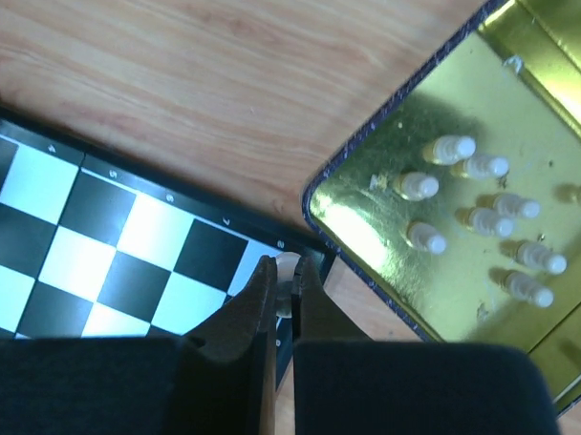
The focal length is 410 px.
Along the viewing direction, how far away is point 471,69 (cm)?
Approximately 22.7 cm.
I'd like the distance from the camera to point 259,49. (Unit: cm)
22.6 cm.
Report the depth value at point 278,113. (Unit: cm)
The camera is 23.0 cm from point 278,113.
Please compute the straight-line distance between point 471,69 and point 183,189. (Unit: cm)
My estimate is 17.4 cm.
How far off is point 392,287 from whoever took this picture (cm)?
Estimated at 24.1 cm.
